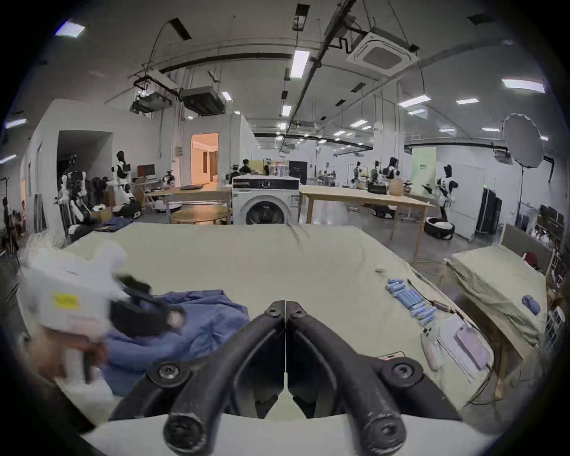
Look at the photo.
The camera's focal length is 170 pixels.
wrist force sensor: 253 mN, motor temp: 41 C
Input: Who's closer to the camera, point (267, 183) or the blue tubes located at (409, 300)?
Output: The blue tubes located at (409, 300).
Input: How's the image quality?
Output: Fisheye distortion, motion blur at lower left
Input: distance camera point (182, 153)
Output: Approximately 5.25 m.
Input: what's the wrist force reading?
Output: The wrist force sensor reads 253 mN.
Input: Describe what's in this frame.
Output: A fisheye view over a cloth-covered table with crumpled blue fabric and some small items on it, in a large workshop with a front-load washing machine and several robots in the background.
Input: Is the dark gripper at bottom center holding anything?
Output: Nothing visible, looks empty
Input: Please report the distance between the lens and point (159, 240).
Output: Approximately 0.73 m.
